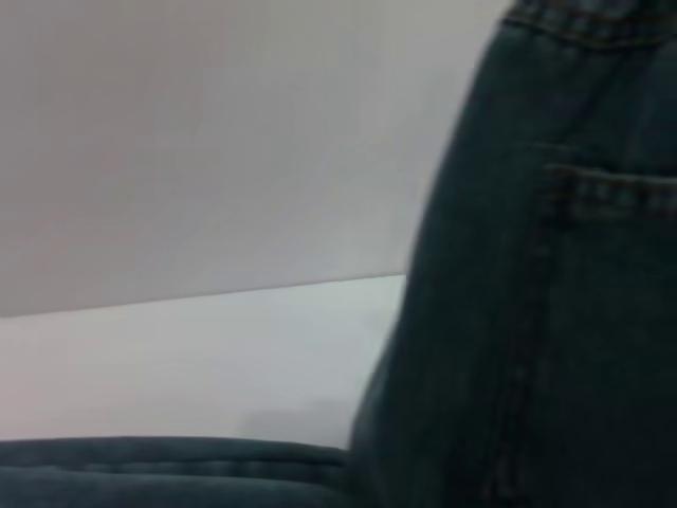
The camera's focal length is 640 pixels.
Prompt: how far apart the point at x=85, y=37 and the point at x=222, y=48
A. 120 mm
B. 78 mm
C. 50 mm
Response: B. 78 mm

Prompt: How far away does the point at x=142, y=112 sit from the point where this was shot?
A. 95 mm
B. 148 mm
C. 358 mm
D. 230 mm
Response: C. 358 mm

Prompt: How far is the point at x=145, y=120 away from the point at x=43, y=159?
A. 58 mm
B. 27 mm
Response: A. 58 mm

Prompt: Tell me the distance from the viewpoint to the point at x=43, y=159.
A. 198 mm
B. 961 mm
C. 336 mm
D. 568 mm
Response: C. 336 mm

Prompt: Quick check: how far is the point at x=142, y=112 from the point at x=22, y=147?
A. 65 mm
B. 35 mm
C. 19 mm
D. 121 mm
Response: A. 65 mm

